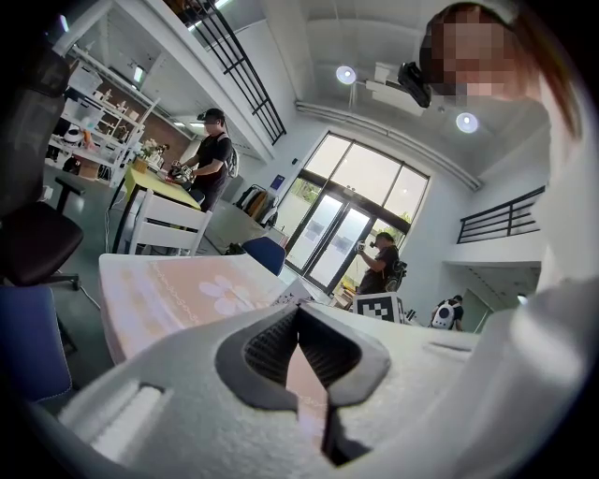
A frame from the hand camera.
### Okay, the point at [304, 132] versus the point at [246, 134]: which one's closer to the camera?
the point at [246, 134]

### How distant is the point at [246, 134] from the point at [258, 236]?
2.61 m

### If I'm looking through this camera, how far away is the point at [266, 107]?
3.07 m

